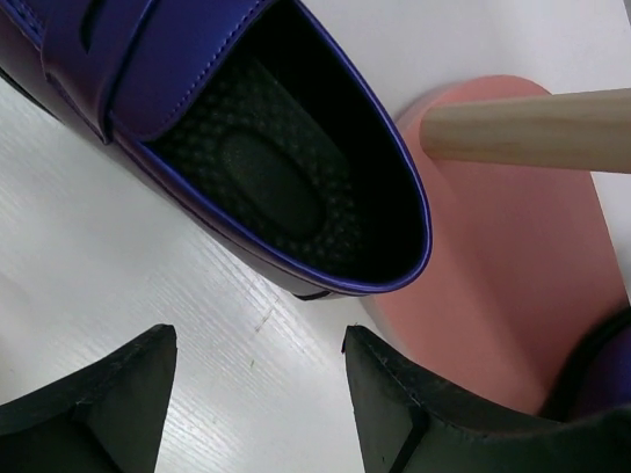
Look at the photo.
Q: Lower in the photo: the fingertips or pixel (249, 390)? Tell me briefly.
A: In the photo, pixel (249, 390) appears lower than the fingertips.
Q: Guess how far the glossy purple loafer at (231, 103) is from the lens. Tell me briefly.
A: Maybe 20.6 centimetres.
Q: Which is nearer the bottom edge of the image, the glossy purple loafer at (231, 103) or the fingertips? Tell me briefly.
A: The fingertips are nearer the bottom of the image than the glossy purple loafer at (231, 103).
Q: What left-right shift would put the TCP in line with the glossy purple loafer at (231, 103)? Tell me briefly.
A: Looks like 1.5 centimetres left.
